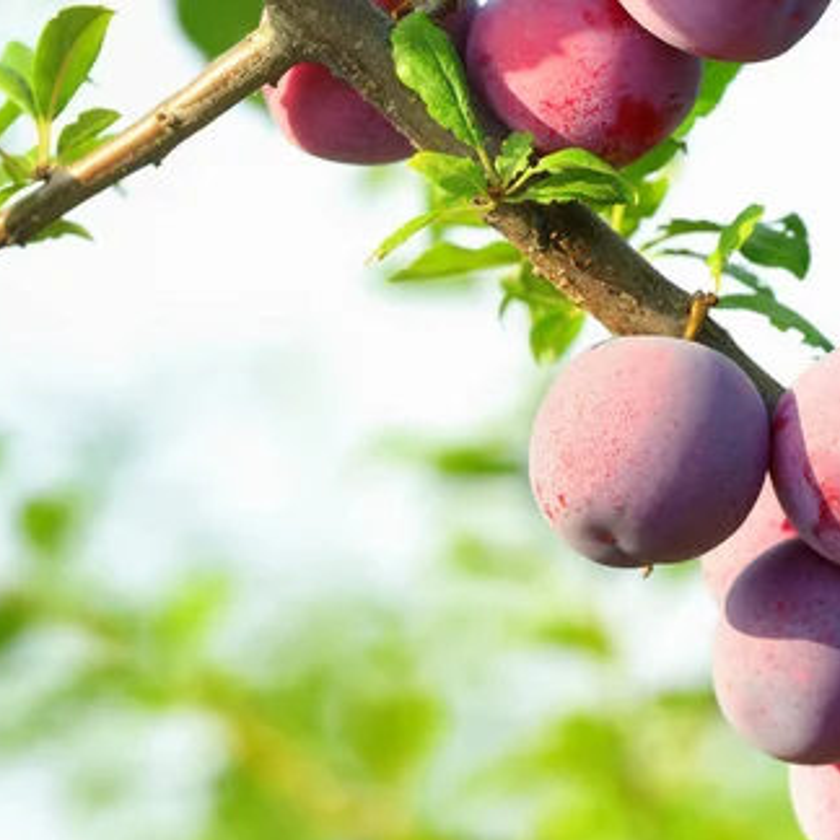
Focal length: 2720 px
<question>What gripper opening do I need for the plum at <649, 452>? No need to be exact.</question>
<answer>5cm.</answer>
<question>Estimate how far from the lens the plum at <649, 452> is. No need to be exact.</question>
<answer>50cm.</answer>
